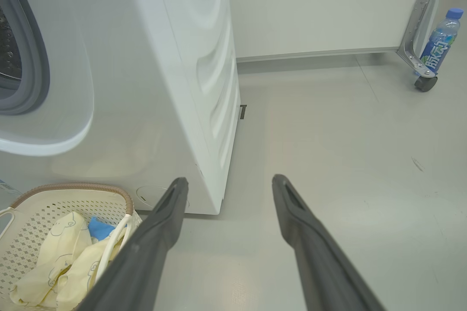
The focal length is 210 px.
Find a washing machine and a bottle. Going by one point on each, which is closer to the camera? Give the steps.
Washing machine: at (97, 100), depth ≈ 25.4 cm
Bottle: at (445, 33), depth ≈ 63.5 cm
Compare the depths: 25.4 < 63.5
Closer: washing machine
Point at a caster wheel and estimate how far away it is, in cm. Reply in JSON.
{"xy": [424, 83], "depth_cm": 66.2}
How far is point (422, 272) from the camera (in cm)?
36.2
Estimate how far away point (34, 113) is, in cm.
31.8
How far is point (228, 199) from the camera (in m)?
0.51
